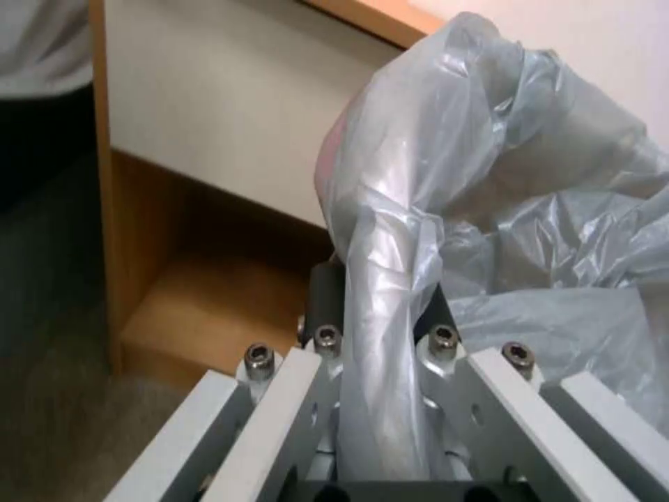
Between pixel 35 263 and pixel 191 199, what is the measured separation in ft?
0.73

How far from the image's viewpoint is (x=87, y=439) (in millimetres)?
415

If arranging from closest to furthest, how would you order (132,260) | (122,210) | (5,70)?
(5,70) < (122,210) < (132,260)

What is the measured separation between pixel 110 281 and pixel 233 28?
28.4 centimetres

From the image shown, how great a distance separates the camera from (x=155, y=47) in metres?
0.28

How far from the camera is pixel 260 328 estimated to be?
1.698ft

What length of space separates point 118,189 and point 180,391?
0.24 metres

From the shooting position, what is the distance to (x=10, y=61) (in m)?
0.27

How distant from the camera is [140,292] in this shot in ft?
1.54

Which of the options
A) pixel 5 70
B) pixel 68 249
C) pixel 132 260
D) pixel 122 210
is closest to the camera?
pixel 5 70

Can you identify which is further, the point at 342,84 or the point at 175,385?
the point at 175,385

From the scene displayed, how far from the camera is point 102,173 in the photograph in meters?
0.34

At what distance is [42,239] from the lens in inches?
17.27

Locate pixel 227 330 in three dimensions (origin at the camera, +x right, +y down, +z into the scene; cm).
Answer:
(-15.7, 8.8, 49.6)

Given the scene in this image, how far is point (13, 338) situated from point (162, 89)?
0.36 metres

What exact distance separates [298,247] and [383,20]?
17.85 inches

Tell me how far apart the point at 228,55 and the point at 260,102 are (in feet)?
0.12

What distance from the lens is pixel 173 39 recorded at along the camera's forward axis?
274 mm

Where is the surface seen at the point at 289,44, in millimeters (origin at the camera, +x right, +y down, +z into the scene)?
(-36, -124, 271)

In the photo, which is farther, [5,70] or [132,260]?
[132,260]

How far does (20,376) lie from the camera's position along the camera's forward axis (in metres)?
0.43

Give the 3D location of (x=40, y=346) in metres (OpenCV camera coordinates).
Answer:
(-0.406, 0.099, 0.460)

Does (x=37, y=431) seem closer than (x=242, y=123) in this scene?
No
